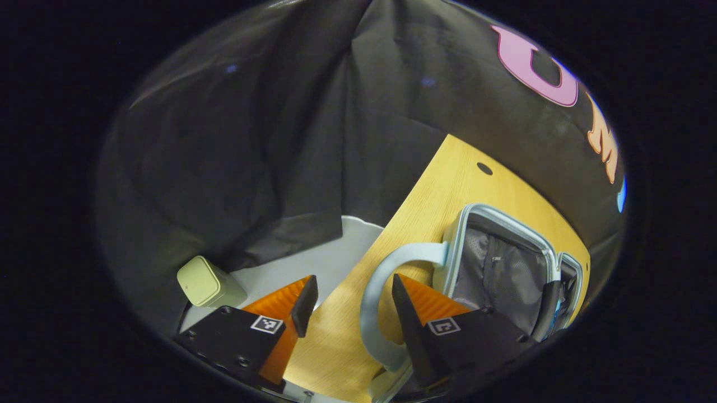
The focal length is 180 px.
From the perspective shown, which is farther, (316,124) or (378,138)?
(378,138)

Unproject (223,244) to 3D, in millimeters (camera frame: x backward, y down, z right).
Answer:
(-482, 153, -466)

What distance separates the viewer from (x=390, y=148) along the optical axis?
0.625 metres

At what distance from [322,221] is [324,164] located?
0.328m

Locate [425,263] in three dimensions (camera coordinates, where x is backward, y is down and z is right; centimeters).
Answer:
(-18.6, 7.6, 7.8)

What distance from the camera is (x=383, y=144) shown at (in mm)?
620

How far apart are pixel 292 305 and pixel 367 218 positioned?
93.6cm

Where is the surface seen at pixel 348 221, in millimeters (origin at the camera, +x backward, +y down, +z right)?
(-1032, 104, -58)

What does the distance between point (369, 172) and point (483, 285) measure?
66.1 cm

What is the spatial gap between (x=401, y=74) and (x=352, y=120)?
0.253 m

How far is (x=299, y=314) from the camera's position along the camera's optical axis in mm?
83

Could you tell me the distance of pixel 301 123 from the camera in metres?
0.432

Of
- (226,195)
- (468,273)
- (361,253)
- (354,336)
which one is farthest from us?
(361,253)

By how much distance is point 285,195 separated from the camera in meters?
0.595

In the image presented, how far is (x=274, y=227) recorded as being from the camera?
0.664 m

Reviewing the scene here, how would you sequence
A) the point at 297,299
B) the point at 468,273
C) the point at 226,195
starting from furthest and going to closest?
the point at 226,195 > the point at 468,273 > the point at 297,299

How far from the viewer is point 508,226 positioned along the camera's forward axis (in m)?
0.177

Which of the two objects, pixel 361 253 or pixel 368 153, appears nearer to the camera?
pixel 368 153

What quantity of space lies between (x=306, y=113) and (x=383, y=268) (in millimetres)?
475

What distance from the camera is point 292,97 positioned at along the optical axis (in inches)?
13.54

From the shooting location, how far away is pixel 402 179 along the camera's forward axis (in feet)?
2.354

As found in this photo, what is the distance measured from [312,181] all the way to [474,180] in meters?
0.525
